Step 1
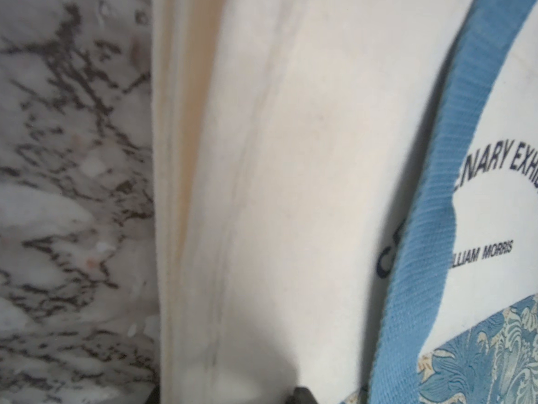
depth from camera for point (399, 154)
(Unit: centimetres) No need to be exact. Depth: 10cm.
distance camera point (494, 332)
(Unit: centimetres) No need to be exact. Close to 22cm.
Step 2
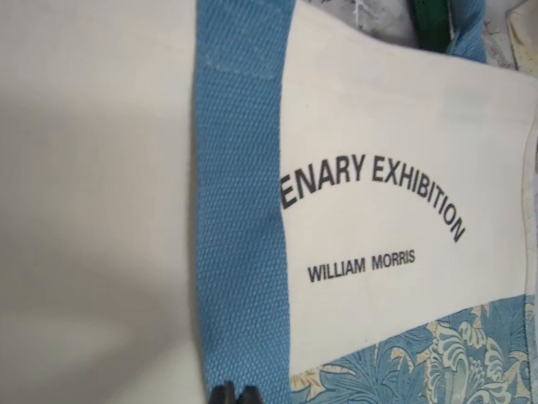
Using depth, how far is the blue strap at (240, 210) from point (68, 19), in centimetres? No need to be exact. Around 7cm.
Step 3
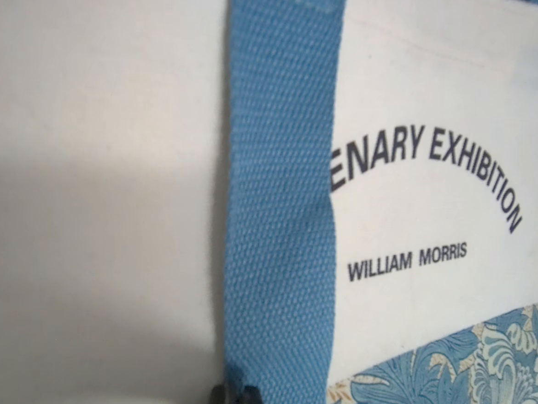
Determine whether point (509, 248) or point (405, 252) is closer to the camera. Point (405, 252) is closest.
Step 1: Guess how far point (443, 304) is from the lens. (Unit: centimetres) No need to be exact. Looks like 15cm.
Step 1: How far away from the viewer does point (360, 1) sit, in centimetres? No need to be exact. 7cm.
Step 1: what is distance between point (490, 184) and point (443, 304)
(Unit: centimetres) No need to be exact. About 5cm.
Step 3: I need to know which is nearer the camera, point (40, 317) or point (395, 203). Point (40, 317) is closest.
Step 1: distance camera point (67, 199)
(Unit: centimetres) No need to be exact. Around 6cm.
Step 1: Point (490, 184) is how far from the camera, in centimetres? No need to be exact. Roughly 14cm.
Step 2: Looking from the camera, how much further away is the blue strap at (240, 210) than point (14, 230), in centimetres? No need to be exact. 3cm farther.
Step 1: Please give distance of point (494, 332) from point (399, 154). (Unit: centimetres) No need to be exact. It comes to 19cm.
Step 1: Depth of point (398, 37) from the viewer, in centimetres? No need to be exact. Depth: 8cm.
